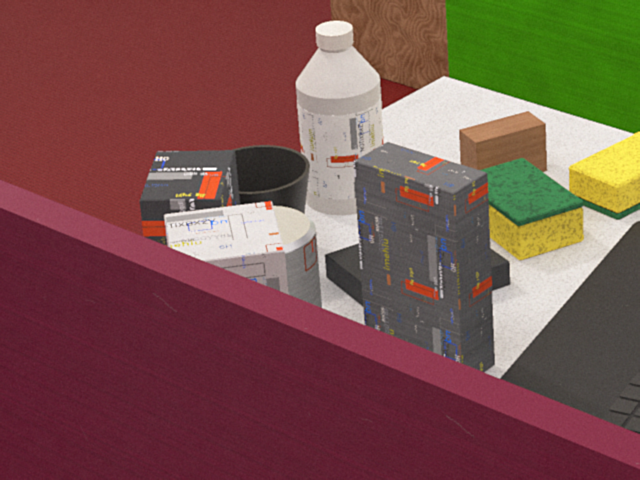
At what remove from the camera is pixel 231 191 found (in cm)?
183.8

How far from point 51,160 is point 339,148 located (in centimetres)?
238.2

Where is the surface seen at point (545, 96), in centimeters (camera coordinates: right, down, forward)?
(30.4, -19.3, 325.0)

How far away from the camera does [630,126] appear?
316.6 cm

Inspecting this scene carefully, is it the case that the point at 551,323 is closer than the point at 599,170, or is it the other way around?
the point at 551,323

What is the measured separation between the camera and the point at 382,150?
175.6 centimetres

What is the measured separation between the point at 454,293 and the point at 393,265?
0.186ft

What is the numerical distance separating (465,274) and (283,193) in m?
0.23

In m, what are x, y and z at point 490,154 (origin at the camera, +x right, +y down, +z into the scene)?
(0.143, -0.072, 2.031)

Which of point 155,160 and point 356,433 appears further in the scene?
point 155,160

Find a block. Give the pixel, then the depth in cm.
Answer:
(504, 142), 203.2 cm

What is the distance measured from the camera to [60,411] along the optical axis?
3.978 feet

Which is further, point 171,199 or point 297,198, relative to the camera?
point 297,198

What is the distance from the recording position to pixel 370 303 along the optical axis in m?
1.79

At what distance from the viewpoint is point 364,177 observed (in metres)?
1.74

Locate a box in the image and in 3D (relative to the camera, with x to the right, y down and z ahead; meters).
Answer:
(426, 252), at (0.076, 0.009, 1.732)

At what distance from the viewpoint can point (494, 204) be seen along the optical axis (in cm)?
193.7

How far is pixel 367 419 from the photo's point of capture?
1045 mm

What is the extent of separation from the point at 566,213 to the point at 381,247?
0.23 m
